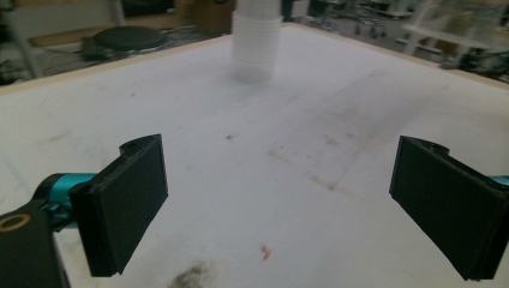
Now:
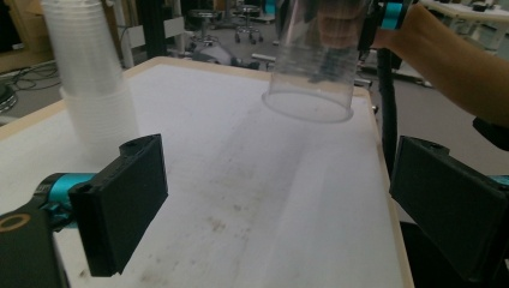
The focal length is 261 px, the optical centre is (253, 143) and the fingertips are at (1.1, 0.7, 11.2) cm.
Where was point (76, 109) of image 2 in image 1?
[241, 29]
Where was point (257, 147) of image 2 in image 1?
[375, 100]
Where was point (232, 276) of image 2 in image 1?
[339, 174]
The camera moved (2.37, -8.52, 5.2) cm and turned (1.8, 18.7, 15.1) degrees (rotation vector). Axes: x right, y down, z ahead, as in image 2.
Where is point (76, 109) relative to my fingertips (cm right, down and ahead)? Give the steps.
Same point in image 1: (241, 29)
Lens distortion: small
Without the rotation = (241, 29) rotated by (-1.8, -18.7, -15.1) degrees = (121, 48)
Parallax in y = 48 - 109 = -61 px
Pixels from centre = 48 - 143 = -95 px
Depth = (focal length · move down - pixels from centre · move ahead) / parallax = (261 · (-8.52) - (-95) · 5.2) / (-61) = (-2223.72 - (-494)) / (-61) = -1729.72 / (-61) = 28.4 cm
Right of the camera ≈ -19.5 cm
Down from the camera ≈ -3.7 cm
Offset = (right, down, depth) - fingertips = (-19.5, -3.7, 28.4) - (1.1, 0.7, 11.2) = (-20.6, -4.4, 17.2) cm
Would closing now pinch that exact spot? no
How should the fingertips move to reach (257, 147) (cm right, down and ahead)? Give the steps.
Same point in image 1: (375, 100)
Lens distortion: small
Without the rotation = (375, 100) rotated by (-1.8, -18.7, -15.1) degrees = (270, 95)
Parallax in y = 95 - 147 = -52 px
Pixels from centre = 95 - 143 = -48 px
Depth = (focal length · move down - pixels from centre · move ahead) / parallax = (261 · (-8.52) - (-48) · 5.2) / (-52) = (-2223.72 - (-249.6)) / (-52) = -1974.12 / (-52) = 38.0 cm
Right of the camera = (x - centre x) · depth / focal length = (257 - 253) · 38.0 / 261 = 0.6 cm
Down from the camera = (y - centre y) · depth / focal length = (147 - 143) · 38.0 / 261 = 0.6 cm
Offset = (right, down, depth) - fingertips = (0.6, 0.6, 38.0) - (1.1, 0.7, 11.2) = (-0.5, -0.1, 26.8) cm
Would closing now pinch that exact spot? no
